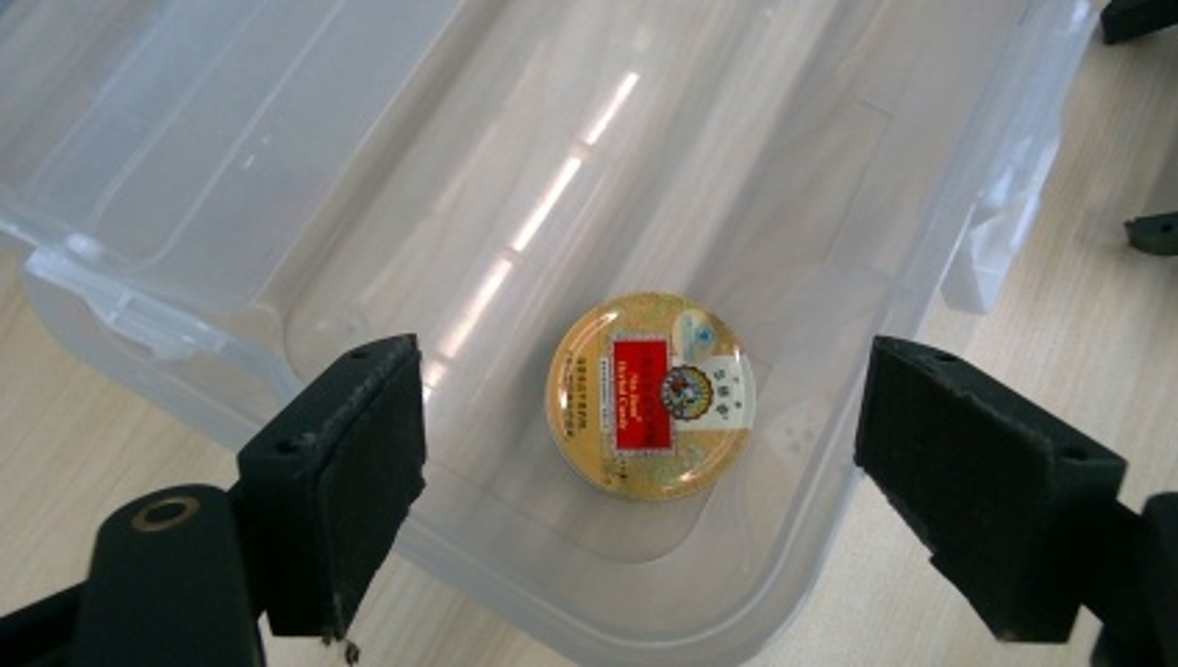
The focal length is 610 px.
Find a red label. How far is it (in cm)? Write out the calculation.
Pixel: (648, 393)
Endpoints: (639, 339), (643, 447)
Size in the image = √((643 - 639)² + (447 - 339)²) = 108 px
Actual size ≈ 3.6 cm
Distance = focal length · actual size / size in the image = 610 · 3.6 / 108 = 20.3 cm
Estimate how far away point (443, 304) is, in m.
0.237
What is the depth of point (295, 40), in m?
0.264
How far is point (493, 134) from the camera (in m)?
0.253
